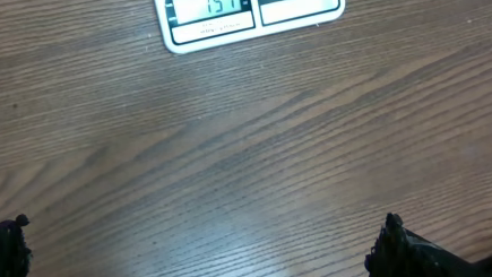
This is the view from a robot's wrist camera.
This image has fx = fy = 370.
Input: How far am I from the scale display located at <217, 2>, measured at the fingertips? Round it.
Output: 23cm from the fingertips.
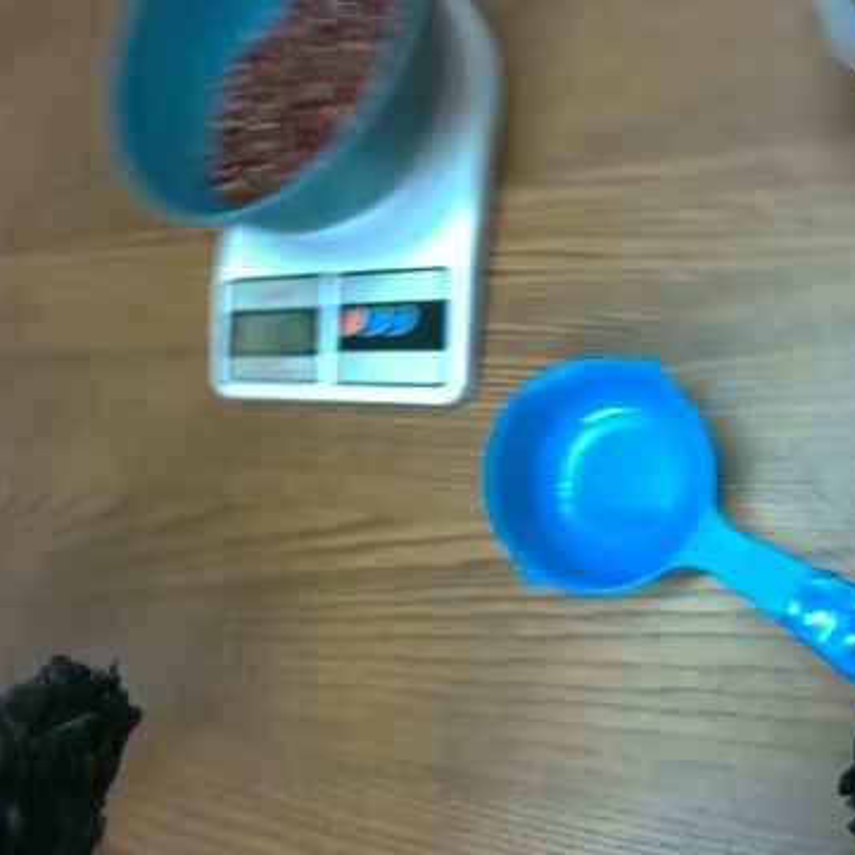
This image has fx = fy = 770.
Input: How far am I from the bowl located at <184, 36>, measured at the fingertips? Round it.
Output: 39cm from the fingertips.
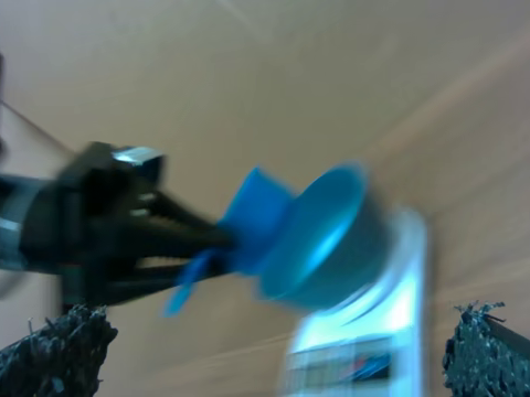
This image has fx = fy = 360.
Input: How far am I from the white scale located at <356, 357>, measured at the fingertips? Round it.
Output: 24cm from the fingertips.
